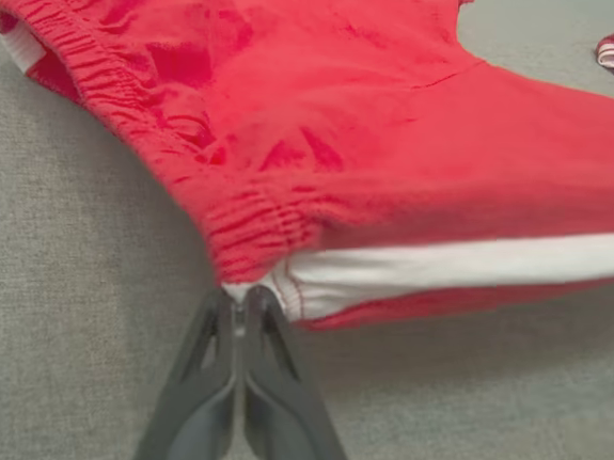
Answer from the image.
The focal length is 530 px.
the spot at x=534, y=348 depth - 227 millimeters
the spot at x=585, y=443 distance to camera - 215 millimeters
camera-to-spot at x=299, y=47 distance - 281 millimeters
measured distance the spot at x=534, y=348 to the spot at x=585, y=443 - 41 millimeters
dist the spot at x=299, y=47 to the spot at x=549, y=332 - 181 millimeters
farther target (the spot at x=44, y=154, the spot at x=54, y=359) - the spot at x=44, y=154
